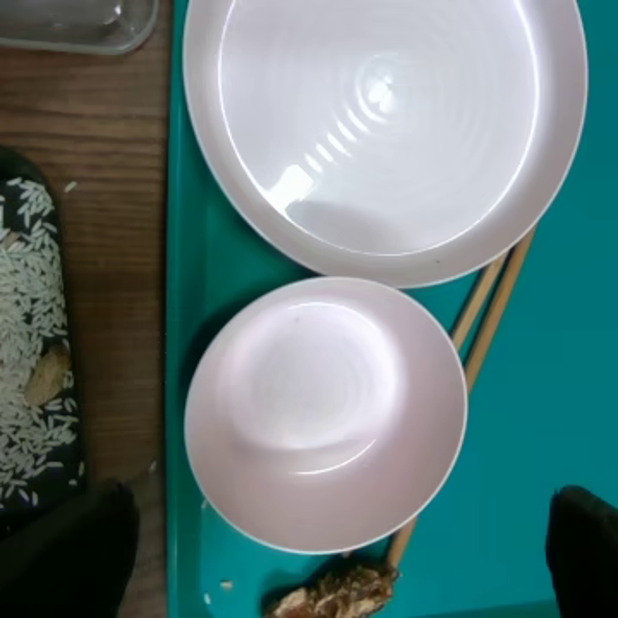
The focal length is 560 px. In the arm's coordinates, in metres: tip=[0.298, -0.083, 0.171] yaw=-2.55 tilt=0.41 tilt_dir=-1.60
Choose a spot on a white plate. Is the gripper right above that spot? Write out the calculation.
White plate: pixel (387, 110)
Spot straight below the gripper: (252, 339)
Gap right in the image ≈ 0.064 m
Gap up in the image ≈ 0.105 m
Image right, in the arm's axes = (cos(yaw), sin(yaw)) = (cos(-2.55), sin(-2.55)) = (-0.830, -0.558)
Image up, in the arm's axes = (-sin(yaw), cos(yaw)) = (0.558, -0.830)
Move = gap right × image right + gap up × image up = 0.064 × (-0.830, -0.558) + 0.105 × (0.558, -0.830) = (0.005, -0.123) m
New position = tip + move = (0.298, -0.083) + (0.005, -0.123) = (0.303, -0.206) m
Distance to move = √(0.005² + (-0.123)²) = 0.123 m
Lined up (within 0.02 m)? 0.123 ≥ 0.02, so no
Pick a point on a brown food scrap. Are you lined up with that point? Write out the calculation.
Brown food scrap: pixel (43, 387)
Spot straight below the gripper: (252, 339)
Gap right in the image ≈ -0.090 m
Gap up in the image ≈ -0.020 m
Image right, in the arm's axes = (cos(yaw), sin(yaw)) = (cos(-2.55), sin(-2.55)) = (-0.830, -0.558)
Image up, in the arm's axes = (-sin(yaw), cos(yaw)) = (0.558, -0.830)
Move = gap right × image right + gap up × image up = -0.090 × (-0.830, -0.558) + (-0.020) × (0.558, -0.830) = (0.064, 0.067) m
New position = tip + move = (0.298, -0.083) + (0.064, 0.067) = (0.362, -0.016) m
Distance to move = √(0.064² + 0.067²) = 0.093 m
Lined up (within 0.02 m)? 0.093 ≥ 0.02, so no
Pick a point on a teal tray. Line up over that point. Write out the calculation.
Teal tray: pixel (593, 393)
Spot straight below the gripper: (252, 339)
Gap right in the image ≈ 0.193 m
Gap up in the image ≈ -0.039 m
Image right, in the arm's axes = (cos(yaw), sin(yaw)) = (cos(-2.55), sin(-2.55)) = (-0.830, -0.558)
Image up, in the arm's axes = (-sin(yaw), cos(yaw)) = (0.558, -0.830)
Move = gap right × image right + gap up × image up = 0.193 × (-0.830, -0.558) + (-0.039) × (0.558, -0.830) = (-0.182, -0.075) m
New position = tip + move = (0.298, -0.083) + (-0.182, -0.075) = (0.116, -0.158) m
Distance to move = √((-0.182)² + (-0.075)²) = 0.197 m
Lined up before the move (within 0.02 m)? 0.197 ≥ 0.02, so no
